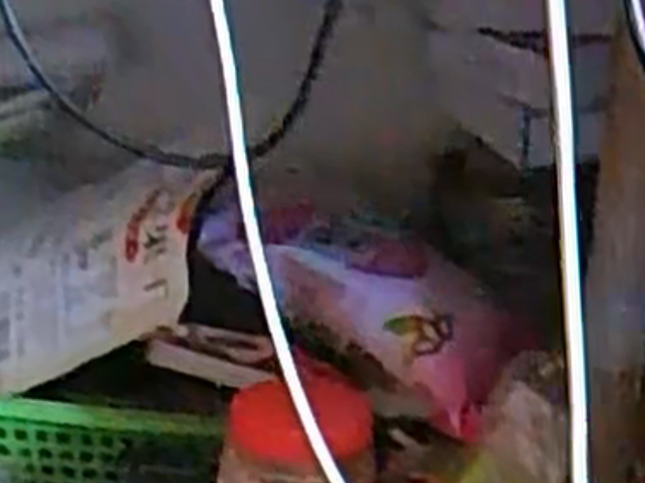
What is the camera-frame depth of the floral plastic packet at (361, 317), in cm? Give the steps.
Opposite edges: (220, 190), (484, 407)
Physical size across the line of sight ≈ 20.4 cm
Apparent size = √((484 - 220)² + (407 - 190)²) = 342 px
Focal length ≈ 1330 px
Depth = focal length × physical size / apparent size = 1330 × 20.4 / 342 = 79.3 cm
